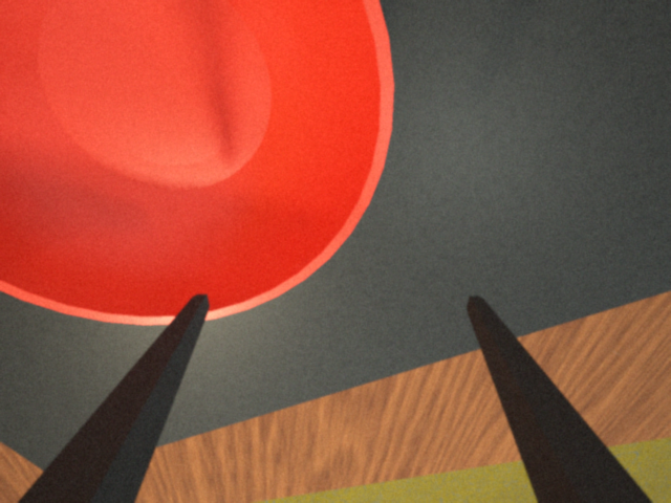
Query: Which is closer to the camera if you compare the point at [446, 491] and the bowl at [184, 148]?
Result: bowl at [184, 148]
Query: Which is closer to the camera if you compare the point at [529, 93] and the point at [86, 24]?
Result: point at [86, 24]
Query: Which is closer to the camera if you compare the point at [187, 33] and the point at [264, 414]?
Result: point at [187, 33]
